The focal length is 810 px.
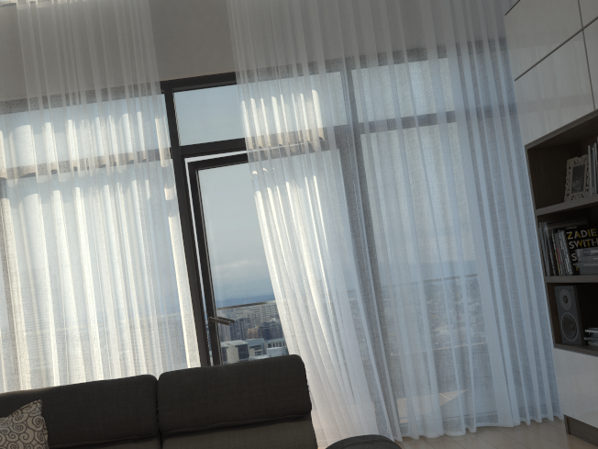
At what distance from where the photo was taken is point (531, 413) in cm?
523

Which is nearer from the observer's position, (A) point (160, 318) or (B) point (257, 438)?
(B) point (257, 438)

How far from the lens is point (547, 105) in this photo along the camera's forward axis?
4.45 metres

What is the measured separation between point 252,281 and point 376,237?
36.0 inches

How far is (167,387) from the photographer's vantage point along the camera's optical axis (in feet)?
11.3

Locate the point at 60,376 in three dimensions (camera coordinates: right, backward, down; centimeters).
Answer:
(-148, -493, 93)

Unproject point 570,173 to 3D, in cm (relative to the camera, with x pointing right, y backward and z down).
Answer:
(157, -483, -29)

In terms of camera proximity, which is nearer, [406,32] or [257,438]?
[257,438]

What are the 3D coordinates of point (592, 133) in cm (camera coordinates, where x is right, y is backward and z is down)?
(160, -456, -49)

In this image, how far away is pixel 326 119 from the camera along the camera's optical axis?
5.12 meters

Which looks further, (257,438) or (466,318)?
(466,318)

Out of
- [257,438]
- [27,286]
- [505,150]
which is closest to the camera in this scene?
[257,438]

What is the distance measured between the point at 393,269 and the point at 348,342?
55 centimetres

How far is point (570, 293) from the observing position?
4.61 m

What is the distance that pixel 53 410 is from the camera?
11.0 feet

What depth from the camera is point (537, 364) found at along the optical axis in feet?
17.2

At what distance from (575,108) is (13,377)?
357cm

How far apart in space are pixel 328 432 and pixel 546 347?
5.17 ft

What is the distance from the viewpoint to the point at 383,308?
520 cm

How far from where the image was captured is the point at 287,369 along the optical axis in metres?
3.49

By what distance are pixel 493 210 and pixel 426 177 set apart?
1.57 feet

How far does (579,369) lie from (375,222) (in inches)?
58.0

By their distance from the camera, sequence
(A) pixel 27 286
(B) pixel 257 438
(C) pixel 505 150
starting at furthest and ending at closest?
(C) pixel 505 150
(A) pixel 27 286
(B) pixel 257 438
